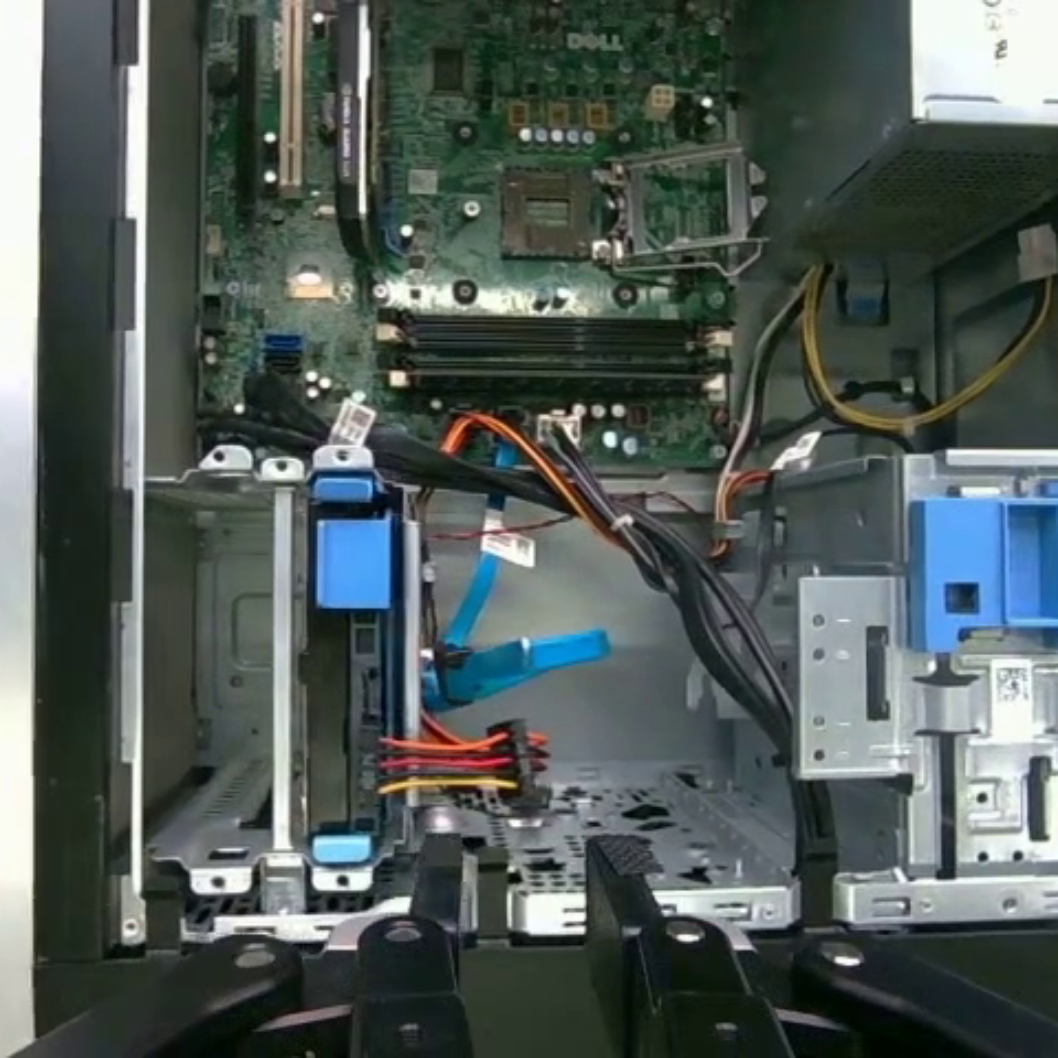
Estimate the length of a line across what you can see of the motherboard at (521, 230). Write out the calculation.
Actual span: about 24.4 cm
Edges: (206, 224), (748, 235)
Span in pixels = sqrt((748 - 206)^2 + (235 - 224)^2) = 542 px
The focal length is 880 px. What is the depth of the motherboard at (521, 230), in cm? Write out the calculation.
Depth = focal length * actual span / span in pixels = 880 * 24.4 / 542 = 39.6 cm
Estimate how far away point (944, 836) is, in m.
0.263
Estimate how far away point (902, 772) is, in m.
0.263
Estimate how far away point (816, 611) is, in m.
0.261
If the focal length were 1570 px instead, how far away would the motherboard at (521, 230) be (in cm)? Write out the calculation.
Depth = focal length * actual span / span in pixels = 1570 * 24.4 / 542 = 70.7 cm
